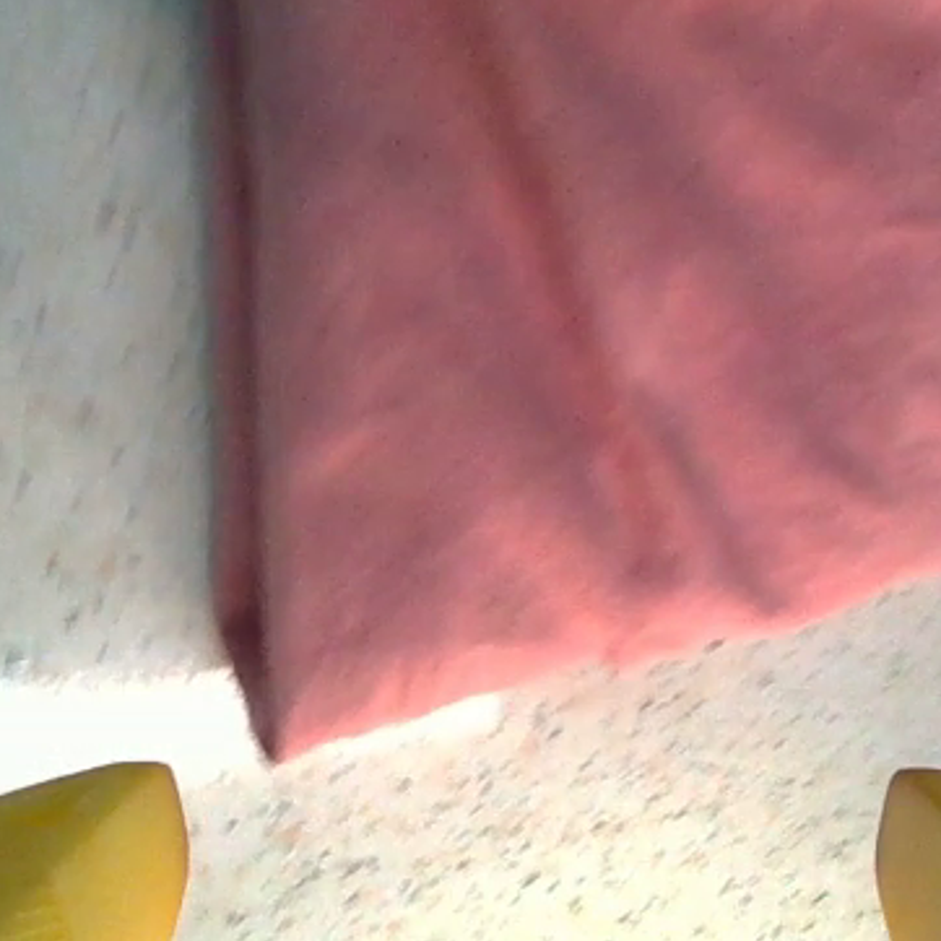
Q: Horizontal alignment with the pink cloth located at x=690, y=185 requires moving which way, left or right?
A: right
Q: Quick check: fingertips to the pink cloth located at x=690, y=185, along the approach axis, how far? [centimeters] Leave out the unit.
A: 11.8
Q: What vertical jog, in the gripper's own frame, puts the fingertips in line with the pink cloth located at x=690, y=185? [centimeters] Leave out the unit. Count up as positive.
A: 3.2
